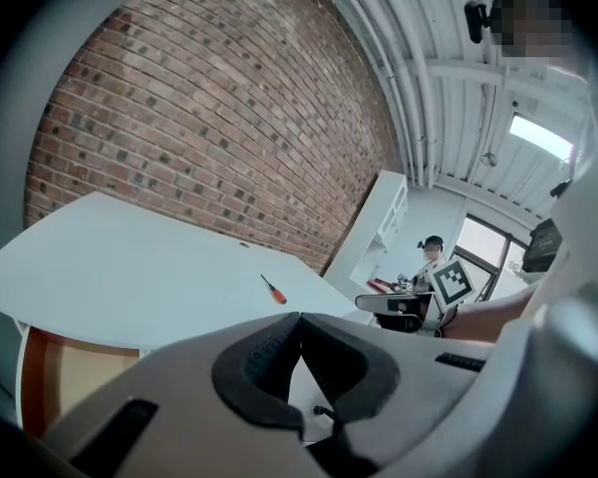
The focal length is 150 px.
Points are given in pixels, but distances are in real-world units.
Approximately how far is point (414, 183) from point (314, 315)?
3101mm

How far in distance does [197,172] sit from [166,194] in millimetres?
167

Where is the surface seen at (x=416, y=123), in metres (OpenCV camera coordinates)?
(1.246, -1.227, 1.139)

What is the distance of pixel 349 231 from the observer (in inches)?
60.03

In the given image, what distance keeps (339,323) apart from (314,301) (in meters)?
0.556

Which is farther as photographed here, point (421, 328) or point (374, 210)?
point (374, 210)

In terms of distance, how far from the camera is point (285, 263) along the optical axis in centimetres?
88.9

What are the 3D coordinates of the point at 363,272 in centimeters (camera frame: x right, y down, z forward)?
(88.7, 45.5, 197.0)

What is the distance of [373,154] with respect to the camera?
1.357 metres

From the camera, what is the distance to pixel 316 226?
4.093 feet

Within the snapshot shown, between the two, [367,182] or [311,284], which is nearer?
[311,284]

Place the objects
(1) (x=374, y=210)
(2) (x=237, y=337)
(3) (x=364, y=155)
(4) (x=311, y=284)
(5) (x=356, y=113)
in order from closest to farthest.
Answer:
1. (2) (x=237, y=337)
2. (4) (x=311, y=284)
3. (5) (x=356, y=113)
4. (3) (x=364, y=155)
5. (1) (x=374, y=210)

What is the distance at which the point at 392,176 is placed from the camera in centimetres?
136.4

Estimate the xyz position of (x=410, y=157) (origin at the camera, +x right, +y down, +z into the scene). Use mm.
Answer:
(1584, -1158, 1725)

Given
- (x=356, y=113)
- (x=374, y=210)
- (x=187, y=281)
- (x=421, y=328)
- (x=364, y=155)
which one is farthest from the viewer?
(x=374, y=210)

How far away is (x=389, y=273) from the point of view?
7.011ft

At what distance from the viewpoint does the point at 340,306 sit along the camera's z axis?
0.692 m

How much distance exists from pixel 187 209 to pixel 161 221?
0.144 m

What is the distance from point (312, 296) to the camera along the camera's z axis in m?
0.644

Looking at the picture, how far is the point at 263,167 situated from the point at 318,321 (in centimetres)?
82.3

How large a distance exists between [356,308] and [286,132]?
3.441 feet

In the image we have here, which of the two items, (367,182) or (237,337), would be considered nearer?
(237,337)

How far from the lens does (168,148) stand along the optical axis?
17.69 inches
